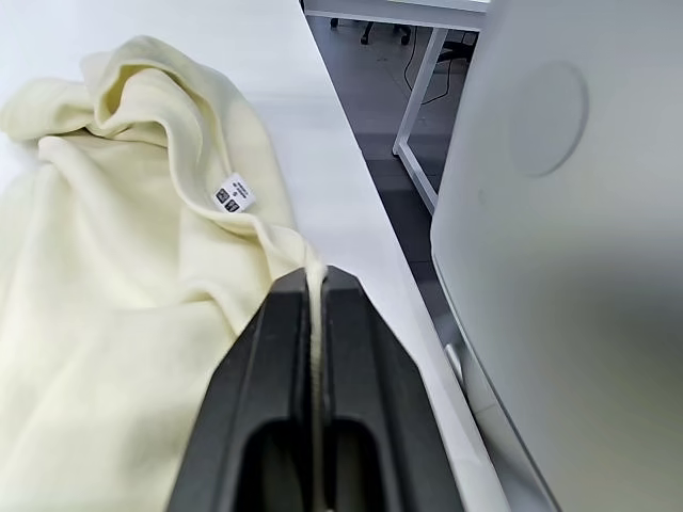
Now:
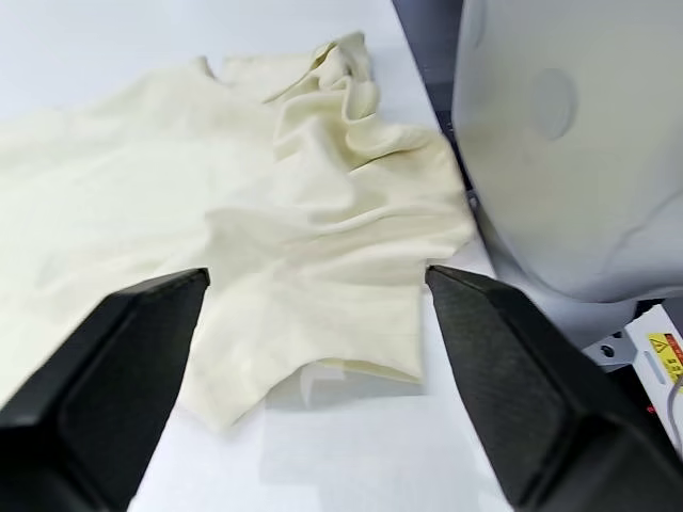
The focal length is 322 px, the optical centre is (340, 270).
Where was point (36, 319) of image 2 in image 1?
out of view
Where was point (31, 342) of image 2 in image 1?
out of view
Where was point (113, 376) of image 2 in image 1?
on the gripper
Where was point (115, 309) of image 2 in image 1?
on the gripper
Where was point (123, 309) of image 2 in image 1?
on the gripper
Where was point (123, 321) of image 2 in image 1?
on the gripper
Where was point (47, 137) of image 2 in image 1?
out of view
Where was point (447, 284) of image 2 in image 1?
on the gripper
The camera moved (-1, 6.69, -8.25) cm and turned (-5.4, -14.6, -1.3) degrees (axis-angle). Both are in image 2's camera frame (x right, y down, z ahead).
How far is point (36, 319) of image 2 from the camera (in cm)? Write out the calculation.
Same point in image 1: out of view, so can't triangulate
Estimated depth ≈ 18.1 cm
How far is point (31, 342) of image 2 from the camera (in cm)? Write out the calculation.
Same point in image 1: out of view, so can't triangulate
Estimated depth ≈ 17.3 cm
